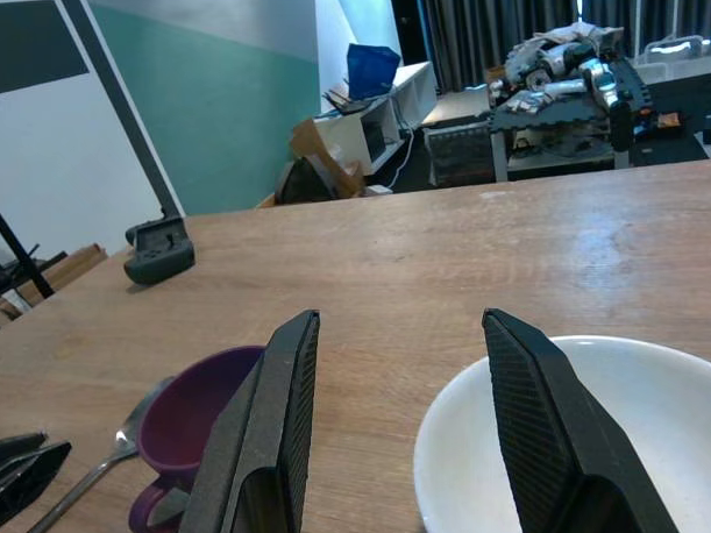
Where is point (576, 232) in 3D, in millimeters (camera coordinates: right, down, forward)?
(206, -32, 439)

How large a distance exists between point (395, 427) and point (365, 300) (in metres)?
0.156

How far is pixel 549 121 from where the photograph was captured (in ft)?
5.076

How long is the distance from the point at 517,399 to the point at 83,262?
4.132ft

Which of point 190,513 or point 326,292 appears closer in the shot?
point 190,513

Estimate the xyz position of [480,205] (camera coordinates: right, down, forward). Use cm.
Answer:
(14.4, -7.1, 54.7)

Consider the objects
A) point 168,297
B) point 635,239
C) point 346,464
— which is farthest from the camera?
point 168,297

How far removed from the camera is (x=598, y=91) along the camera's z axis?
4.661 ft

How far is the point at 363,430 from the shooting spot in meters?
0.296

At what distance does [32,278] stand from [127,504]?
87.9 cm

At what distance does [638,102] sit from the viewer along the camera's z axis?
1.329m

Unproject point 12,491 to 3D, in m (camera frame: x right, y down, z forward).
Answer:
(-0.151, 0.099, 0.204)

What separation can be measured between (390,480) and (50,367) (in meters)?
0.405

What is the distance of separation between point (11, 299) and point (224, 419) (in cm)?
113.0

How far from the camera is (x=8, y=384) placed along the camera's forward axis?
1.561ft

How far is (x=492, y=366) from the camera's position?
106 millimetres

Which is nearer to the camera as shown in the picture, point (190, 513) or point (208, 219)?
point (190, 513)

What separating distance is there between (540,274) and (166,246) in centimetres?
45.8

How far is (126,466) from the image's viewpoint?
1.056 feet

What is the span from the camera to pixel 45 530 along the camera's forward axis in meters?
0.290

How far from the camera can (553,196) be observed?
20.37 inches

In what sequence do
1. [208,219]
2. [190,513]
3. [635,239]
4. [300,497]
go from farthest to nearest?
[208,219], [635,239], [300,497], [190,513]

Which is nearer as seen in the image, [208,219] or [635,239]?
[635,239]
